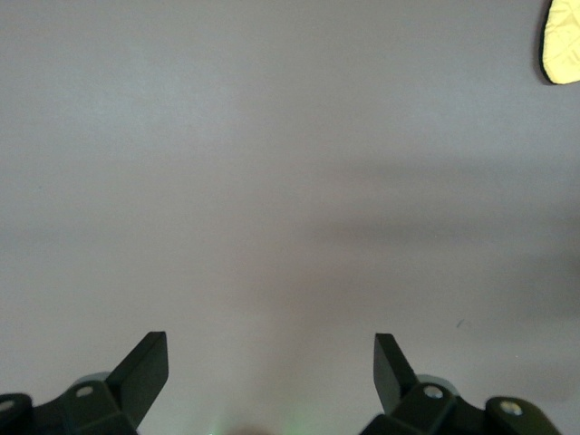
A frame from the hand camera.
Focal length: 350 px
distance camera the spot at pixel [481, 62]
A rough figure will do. about 53 cm
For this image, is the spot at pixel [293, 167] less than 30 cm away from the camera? no
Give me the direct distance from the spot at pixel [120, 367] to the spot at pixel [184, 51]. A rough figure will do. about 50 cm
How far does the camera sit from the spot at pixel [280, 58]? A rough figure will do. about 52 cm
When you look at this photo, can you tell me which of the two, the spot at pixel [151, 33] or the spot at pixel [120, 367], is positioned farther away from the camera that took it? the spot at pixel [151, 33]
